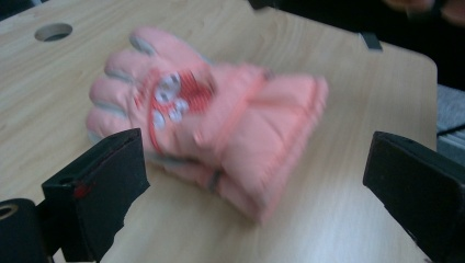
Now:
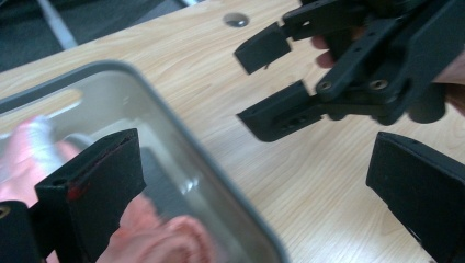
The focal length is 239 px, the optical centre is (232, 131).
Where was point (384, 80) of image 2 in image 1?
moved
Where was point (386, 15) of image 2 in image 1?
out of view
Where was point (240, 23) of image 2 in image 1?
[59, 35]
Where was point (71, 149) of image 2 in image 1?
out of view
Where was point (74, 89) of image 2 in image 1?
out of view
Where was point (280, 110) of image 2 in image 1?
moved
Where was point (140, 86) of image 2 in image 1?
out of view
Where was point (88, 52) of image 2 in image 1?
out of view
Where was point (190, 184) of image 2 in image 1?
out of view
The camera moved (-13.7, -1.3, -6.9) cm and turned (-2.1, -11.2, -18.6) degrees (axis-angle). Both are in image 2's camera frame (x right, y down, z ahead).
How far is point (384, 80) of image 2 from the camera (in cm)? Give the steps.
In image 1: it moved, so can't triangulate
Depth by eye ~ 9.6 cm
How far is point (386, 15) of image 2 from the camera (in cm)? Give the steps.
In image 1: out of view, so can't triangulate
Depth by eye ~ 11.3 cm
